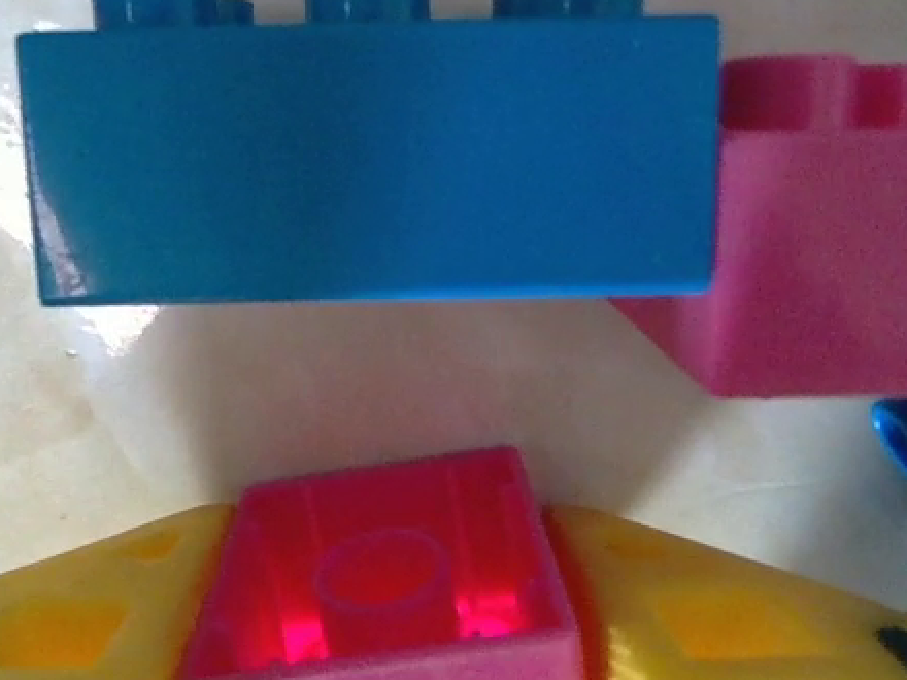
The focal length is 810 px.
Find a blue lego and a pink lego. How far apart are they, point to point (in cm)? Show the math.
Blue lego: pixel (374, 149), depth ≈ 5.5 cm
Pink lego: pixel (883, 221), depth ≈ 5.6 cm
Difference in the image plane ≈ 3.6 cm
Depth difference = 5.6 - 5.5 = 0.1 cm
Distance = √(difference in the image plane² + depth difference²) = √(3.6² + 0.1²) = 3.6 cm
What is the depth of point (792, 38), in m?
0.08
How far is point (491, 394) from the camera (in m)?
0.09
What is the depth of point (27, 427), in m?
0.09
